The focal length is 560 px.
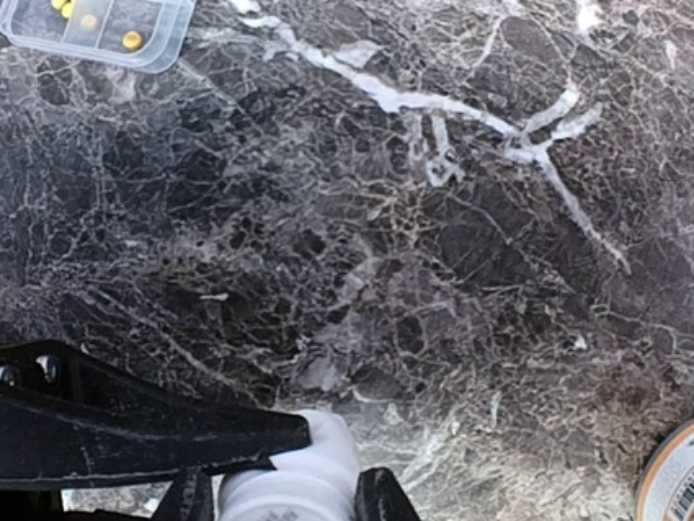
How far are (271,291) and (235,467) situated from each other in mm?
73

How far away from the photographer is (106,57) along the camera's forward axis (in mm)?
150

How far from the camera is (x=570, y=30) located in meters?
0.154

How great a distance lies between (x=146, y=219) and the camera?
16.7 cm

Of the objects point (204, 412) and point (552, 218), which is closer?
point (204, 412)

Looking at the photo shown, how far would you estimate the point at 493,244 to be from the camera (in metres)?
0.160

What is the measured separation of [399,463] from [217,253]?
0.084 m

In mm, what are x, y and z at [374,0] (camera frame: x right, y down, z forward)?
(10, -79, 158)

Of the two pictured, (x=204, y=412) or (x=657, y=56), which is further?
(x=657, y=56)

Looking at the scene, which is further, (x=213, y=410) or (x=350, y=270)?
(x=350, y=270)

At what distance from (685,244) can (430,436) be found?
0.099m

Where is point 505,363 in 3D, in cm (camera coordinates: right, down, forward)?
(4.7, 3.1, 16.1)

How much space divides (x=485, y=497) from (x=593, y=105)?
12.4 centimetres

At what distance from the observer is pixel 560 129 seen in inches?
6.16

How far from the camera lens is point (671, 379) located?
0.157m

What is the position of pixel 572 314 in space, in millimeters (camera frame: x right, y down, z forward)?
(67, 17, 159)

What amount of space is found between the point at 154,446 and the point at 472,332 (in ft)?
0.324

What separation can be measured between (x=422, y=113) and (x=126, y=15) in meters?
0.095

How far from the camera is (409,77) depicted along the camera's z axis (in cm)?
15.9

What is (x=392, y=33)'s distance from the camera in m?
0.159

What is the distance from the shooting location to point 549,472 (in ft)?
0.529
